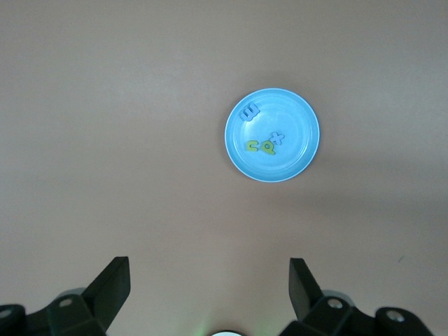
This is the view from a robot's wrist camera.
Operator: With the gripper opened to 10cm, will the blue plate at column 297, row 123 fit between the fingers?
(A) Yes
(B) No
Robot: (B) No
